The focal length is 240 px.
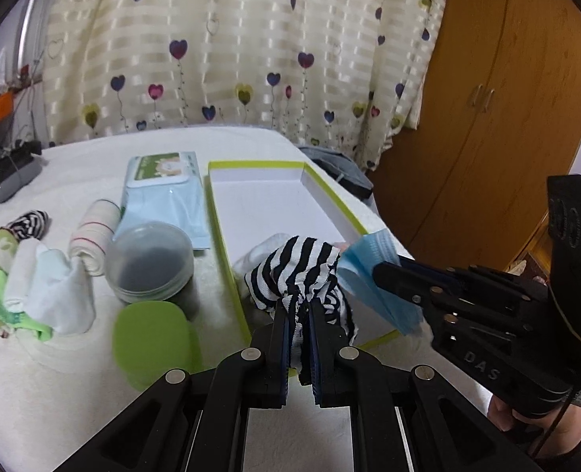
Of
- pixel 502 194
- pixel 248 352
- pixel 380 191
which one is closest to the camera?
pixel 248 352

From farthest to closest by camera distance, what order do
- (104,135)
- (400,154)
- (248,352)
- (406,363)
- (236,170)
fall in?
1. (400,154)
2. (104,135)
3. (236,170)
4. (406,363)
5. (248,352)

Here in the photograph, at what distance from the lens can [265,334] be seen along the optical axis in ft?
0.299

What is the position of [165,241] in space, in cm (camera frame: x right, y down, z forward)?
(-9.1, 0.4, 16.2)

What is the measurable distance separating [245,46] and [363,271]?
0.725 m

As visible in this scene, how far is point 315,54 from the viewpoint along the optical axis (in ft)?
2.202

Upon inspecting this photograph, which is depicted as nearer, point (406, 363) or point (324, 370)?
point (324, 370)

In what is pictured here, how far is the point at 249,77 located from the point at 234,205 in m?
0.558

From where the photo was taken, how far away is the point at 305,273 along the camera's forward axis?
120mm

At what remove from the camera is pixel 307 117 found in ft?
2.809

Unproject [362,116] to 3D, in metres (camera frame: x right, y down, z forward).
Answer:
(0.296, -0.498, 0.905)

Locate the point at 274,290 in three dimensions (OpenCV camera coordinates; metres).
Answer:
(-0.008, 0.027, 0.122)

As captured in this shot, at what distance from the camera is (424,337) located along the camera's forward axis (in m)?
0.205

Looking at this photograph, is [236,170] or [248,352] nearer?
[248,352]

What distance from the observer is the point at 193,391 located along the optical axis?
0.062 meters

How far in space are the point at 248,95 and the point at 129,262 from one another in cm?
70.9

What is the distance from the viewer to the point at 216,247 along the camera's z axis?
0.789 feet

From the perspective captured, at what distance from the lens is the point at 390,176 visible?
1029 millimetres

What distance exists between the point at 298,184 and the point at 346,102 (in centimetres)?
66.4

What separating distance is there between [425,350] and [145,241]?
26.5 centimetres

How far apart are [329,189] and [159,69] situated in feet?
2.004

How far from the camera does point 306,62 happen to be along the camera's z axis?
2.288 feet

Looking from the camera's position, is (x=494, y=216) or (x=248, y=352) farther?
(x=494, y=216)
